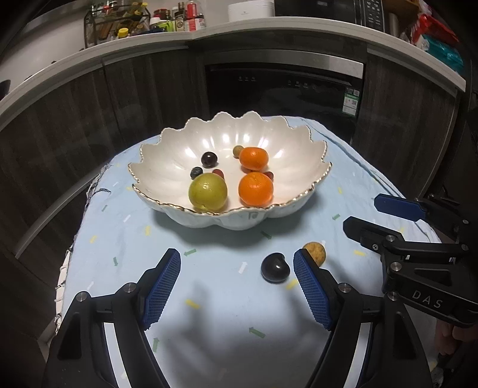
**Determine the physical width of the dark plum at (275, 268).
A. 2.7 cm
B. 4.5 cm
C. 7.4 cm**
A.

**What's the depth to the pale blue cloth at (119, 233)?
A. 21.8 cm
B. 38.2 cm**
A.

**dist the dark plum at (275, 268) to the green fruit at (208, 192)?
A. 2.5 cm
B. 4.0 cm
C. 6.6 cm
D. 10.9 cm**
D.

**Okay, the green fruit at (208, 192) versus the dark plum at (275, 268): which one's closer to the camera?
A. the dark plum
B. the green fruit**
A.

